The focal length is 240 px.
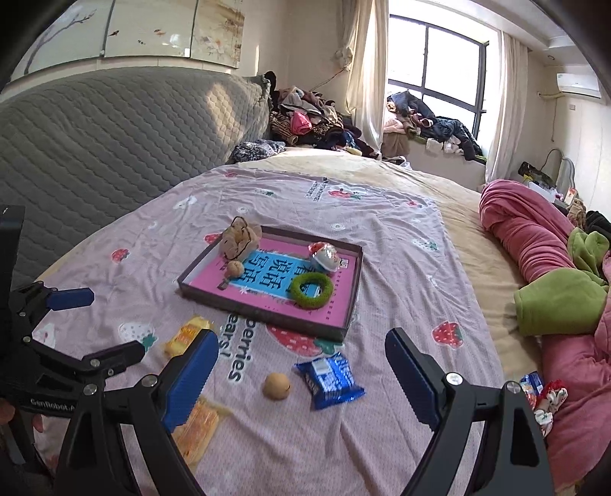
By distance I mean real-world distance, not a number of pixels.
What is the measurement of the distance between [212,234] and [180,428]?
1.504 ft

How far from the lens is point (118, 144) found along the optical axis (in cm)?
54.5

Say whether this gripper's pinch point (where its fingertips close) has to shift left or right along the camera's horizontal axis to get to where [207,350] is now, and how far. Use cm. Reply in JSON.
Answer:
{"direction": "left", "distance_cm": 4.8}

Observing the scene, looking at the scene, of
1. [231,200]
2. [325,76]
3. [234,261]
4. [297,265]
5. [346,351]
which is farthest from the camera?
[325,76]

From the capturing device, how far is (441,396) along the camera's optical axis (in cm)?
6.5

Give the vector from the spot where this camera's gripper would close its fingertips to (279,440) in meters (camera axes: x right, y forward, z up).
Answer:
(-0.027, 0.078, -0.155)

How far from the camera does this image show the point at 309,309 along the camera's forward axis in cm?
38.4

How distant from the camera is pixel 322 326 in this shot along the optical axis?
1.081 feet

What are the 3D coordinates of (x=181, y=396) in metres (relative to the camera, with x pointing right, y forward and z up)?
(-0.047, 0.071, -0.050)

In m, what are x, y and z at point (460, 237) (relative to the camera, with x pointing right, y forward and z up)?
(0.518, 0.646, 0.097)

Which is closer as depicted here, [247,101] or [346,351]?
[346,351]

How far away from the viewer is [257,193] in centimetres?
74.4

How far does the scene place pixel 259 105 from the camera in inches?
53.97

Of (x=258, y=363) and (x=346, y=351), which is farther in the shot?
(x=346, y=351)

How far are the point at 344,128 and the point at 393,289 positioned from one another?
6.047 ft

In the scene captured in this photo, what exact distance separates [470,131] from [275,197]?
341.1cm

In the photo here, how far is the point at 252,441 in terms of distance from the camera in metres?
0.20

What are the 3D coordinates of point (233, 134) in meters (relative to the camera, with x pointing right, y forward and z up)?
(-0.414, 1.181, 0.779)

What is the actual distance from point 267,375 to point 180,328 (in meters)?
0.15

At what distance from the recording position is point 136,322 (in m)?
0.32

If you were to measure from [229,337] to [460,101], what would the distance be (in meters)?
3.81

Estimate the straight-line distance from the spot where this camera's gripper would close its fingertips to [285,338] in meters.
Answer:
0.22

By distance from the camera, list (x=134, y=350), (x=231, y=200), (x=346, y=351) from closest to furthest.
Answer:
(x=134, y=350) < (x=346, y=351) < (x=231, y=200)

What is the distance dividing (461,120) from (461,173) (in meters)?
1.01

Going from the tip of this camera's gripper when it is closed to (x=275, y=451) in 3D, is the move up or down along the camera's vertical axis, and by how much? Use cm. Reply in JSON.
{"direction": "down", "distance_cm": 16.2}

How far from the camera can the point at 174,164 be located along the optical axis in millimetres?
844
